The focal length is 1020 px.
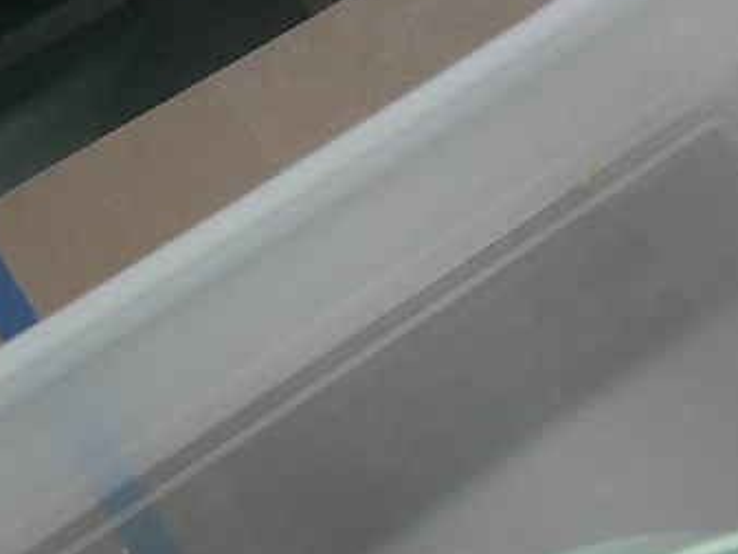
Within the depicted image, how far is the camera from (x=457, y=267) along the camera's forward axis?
0.25m

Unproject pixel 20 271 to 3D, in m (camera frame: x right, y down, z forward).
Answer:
(-0.084, -0.001, 0.242)

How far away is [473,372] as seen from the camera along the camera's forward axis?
242 millimetres

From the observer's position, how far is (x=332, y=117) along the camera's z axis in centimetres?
26.1

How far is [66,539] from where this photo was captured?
0.22 m

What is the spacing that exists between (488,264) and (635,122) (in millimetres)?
49

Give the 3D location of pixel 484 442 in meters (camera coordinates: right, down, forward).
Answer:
(0.027, 0.038, 0.237)

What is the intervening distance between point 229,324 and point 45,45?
110.2 centimetres

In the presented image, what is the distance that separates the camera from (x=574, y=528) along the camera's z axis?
233mm

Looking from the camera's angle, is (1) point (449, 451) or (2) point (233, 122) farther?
(2) point (233, 122)

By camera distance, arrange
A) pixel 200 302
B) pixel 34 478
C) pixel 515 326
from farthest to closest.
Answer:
pixel 515 326 → pixel 34 478 → pixel 200 302

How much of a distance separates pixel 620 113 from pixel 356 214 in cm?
9.5

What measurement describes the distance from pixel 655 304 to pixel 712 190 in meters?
0.03

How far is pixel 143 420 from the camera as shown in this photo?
196mm

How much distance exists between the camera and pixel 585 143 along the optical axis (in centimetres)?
24.6

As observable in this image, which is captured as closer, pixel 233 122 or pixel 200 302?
pixel 200 302

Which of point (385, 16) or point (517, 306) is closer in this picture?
point (517, 306)

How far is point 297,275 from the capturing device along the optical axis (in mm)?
180

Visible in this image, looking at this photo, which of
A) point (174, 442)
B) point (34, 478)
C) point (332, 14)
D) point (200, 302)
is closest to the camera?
point (200, 302)

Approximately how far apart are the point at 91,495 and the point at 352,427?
0.200 feet

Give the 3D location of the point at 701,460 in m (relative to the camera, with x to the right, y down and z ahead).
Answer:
(0.077, 0.043, 0.241)

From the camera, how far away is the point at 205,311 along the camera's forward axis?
0.536 ft

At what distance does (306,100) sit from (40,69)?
1002 millimetres
